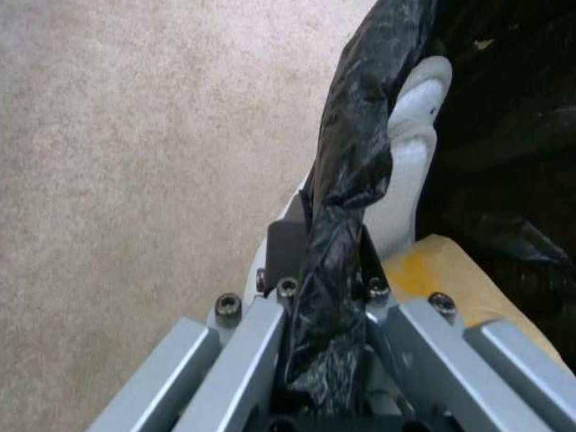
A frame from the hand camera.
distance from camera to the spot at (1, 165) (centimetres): 37.2
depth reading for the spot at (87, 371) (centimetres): 32.4
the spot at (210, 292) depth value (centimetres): 39.1
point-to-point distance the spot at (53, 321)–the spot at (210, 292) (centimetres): 17.2
